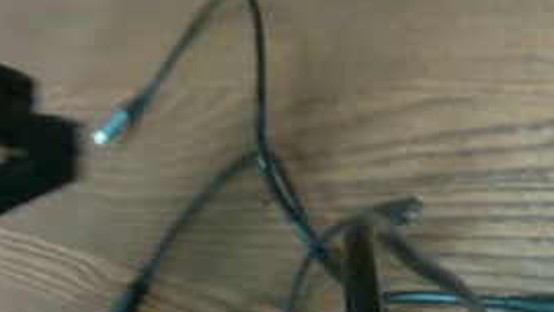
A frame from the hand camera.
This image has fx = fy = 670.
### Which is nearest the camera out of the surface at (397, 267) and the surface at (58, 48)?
the surface at (397, 267)

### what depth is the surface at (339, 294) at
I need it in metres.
approx. 0.330 meters

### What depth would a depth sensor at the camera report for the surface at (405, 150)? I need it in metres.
approx. 0.327 meters

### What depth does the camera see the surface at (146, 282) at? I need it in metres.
approx. 0.434 meters

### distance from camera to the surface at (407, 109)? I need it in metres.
approx. 0.333 meters

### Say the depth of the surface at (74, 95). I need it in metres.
approx. 0.567 meters

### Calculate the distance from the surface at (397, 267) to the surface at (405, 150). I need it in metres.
approx. 0.058 meters

